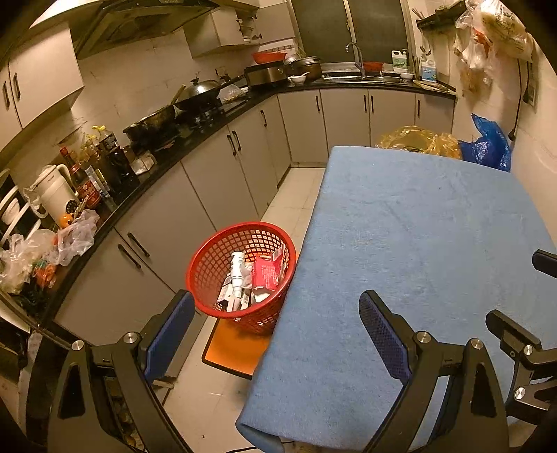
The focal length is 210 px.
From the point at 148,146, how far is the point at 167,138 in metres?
0.11

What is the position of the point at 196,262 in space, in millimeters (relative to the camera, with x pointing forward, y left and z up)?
(395, 158, -59)

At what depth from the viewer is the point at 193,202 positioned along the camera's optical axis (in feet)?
2.92

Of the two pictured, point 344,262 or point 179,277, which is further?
point 179,277

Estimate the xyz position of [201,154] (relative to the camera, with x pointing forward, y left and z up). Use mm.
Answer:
(889, 343, 351)

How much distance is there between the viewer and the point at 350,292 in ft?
0.95

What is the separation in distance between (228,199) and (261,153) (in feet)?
1.54

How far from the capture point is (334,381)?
20.6cm

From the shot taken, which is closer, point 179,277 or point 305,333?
point 305,333

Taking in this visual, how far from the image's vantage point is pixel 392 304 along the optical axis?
25.9 centimetres

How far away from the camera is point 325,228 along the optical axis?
384 mm

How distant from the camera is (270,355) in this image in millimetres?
245

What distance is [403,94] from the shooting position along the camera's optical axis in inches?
43.23

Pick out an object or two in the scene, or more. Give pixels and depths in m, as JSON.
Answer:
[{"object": "red packet", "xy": [266, 277], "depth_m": 0.364}, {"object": "white bottle", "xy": [237, 275], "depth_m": 0.417}, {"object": "blue cloth", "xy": [418, 261], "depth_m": 0.292}, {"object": "black counter", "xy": [195, 139], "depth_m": 0.818}, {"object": "orange mat", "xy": [233, 352], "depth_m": 0.413}]

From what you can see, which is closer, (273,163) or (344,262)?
(344,262)

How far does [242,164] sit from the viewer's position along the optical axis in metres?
1.21

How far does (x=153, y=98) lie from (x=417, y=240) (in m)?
1.54

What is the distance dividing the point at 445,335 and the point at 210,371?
1.02 m
